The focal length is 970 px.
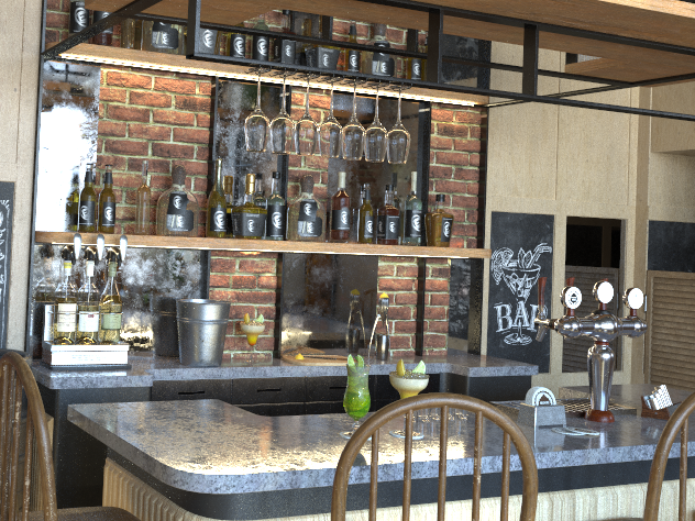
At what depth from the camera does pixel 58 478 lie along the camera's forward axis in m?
3.24

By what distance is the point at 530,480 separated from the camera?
2044 mm

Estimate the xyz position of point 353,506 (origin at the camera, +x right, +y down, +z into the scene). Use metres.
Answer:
(0.01, 0.59, 2.41)

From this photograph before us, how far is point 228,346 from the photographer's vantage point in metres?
3.98

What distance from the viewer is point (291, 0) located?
263 cm

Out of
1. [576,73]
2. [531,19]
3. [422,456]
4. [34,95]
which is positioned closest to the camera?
[422,456]

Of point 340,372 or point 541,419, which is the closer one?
point 541,419

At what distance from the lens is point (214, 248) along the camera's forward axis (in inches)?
153

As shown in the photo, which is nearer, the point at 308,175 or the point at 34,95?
the point at 34,95

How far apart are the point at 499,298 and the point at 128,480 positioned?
2566 millimetres

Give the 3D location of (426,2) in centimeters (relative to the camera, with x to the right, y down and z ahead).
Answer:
(21, -70, 264)

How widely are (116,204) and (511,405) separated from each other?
64.4 inches

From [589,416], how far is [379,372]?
118 cm

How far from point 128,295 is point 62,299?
0.36 meters

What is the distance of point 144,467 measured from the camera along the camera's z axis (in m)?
2.21

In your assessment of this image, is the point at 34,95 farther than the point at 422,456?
Yes

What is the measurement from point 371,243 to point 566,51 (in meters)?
1.26

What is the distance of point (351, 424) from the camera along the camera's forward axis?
8.98 feet

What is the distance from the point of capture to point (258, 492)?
2.27m

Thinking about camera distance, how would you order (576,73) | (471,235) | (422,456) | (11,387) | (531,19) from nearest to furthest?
1. (11,387)
2. (422,456)
3. (531,19)
4. (576,73)
5. (471,235)

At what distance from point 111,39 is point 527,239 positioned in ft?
7.47

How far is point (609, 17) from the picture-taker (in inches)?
110

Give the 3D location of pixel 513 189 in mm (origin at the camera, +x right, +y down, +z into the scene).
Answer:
(776, -342, 4777)
